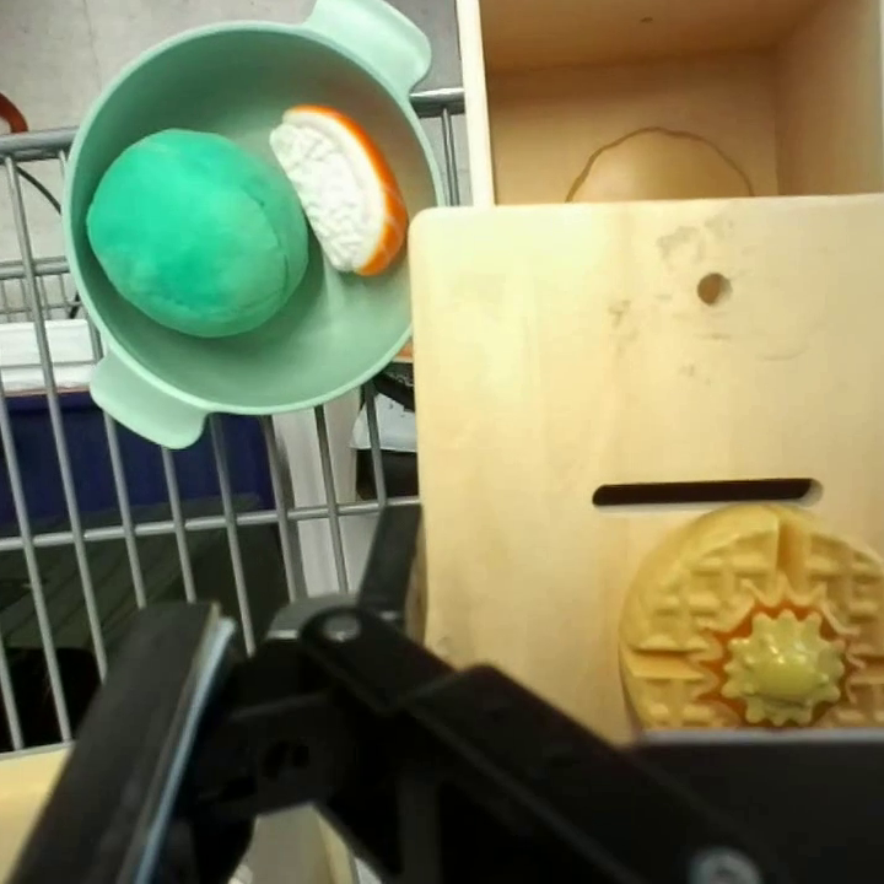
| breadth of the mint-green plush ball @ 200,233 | 6.4cm. |
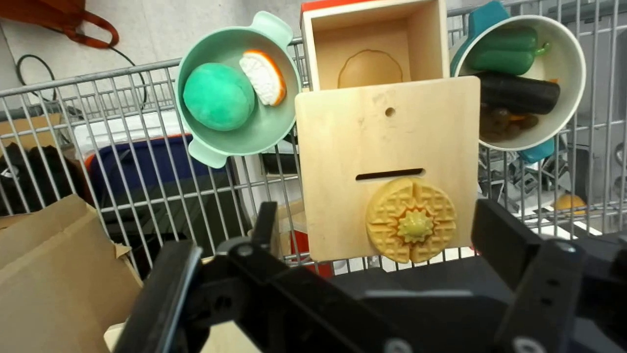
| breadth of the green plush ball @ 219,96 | 6.6cm. |
